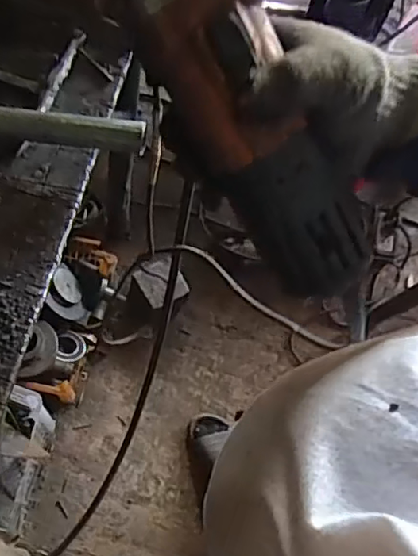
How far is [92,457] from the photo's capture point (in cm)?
119.4

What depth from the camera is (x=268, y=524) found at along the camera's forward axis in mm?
286

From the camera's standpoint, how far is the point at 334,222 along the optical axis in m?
0.370

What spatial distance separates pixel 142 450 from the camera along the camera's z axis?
4.039ft

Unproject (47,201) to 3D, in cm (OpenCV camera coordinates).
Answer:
(-13.0, -6.0, 44.6)

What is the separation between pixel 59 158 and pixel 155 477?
92.6cm

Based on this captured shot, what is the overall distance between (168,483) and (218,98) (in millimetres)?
1048

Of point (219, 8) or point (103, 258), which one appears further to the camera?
point (103, 258)

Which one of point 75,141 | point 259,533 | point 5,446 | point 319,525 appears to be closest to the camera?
point 319,525

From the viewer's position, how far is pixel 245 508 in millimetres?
312

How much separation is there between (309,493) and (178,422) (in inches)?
40.55

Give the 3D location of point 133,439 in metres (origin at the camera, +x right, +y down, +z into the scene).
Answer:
(-0.169, 0.365, 1.234)

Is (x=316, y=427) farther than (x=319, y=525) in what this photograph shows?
Yes

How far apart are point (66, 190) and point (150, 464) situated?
2.991ft

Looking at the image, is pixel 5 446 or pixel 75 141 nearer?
pixel 75 141

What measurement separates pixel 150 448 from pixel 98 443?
0.116m

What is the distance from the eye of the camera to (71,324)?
4.019ft

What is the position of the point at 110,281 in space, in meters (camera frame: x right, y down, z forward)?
(-0.225, 0.010, 1.274)

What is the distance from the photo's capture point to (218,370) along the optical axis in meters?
1.339

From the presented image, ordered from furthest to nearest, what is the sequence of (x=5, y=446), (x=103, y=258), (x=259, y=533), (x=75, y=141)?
1. (x=103, y=258)
2. (x=5, y=446)
3. (x=75, y=141)
4. (x=259, y=533)

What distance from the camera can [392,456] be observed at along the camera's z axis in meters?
0.265

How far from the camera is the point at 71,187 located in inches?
17.82

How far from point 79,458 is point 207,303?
1.553 ft
